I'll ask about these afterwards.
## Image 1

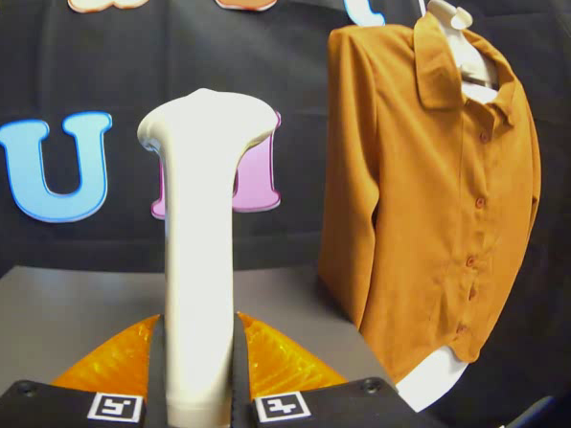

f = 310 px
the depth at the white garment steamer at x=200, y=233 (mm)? The depth is 130 millimeters.
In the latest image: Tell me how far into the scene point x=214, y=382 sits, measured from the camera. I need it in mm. Roughly 105 millimeters.
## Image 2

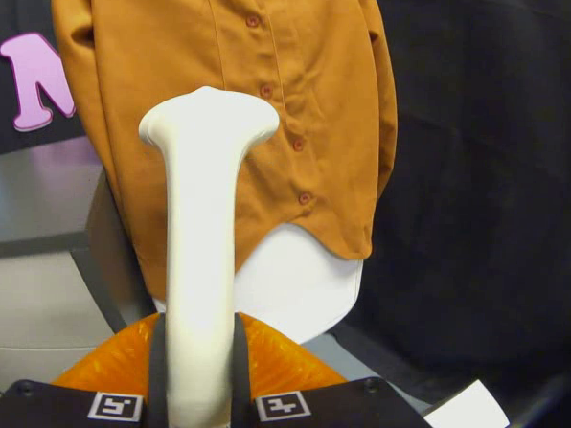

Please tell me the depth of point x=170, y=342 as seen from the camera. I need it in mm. The depth is 110 millimeters.
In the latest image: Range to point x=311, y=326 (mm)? It's about 560 millimeters away.
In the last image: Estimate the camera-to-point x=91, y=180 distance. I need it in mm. Close to 264 millimeters.
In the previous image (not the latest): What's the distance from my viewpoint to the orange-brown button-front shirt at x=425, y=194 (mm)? I'd say 358 millimeters.
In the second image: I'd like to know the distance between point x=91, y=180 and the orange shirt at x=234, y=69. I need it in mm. Somewhere around 212 millimeters.
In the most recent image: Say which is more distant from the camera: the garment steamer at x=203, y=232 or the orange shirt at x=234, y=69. It's the orange shirt.
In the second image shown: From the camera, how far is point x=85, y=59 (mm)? I'd estimate 238 millimeters.
